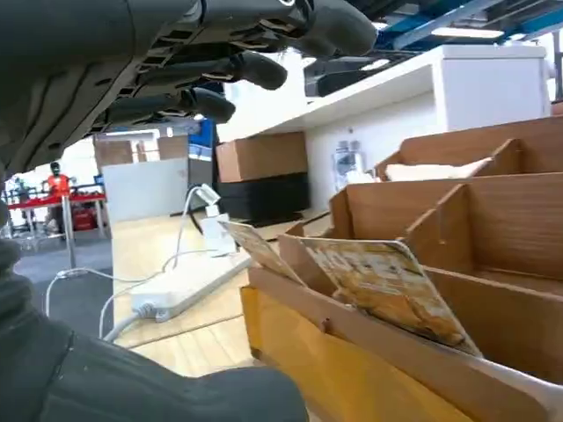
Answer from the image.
How far away does point (331, 247) sit from the point where this was shot?
=> approx. 12.5 cm
Do you have the card in sight?
=> yes
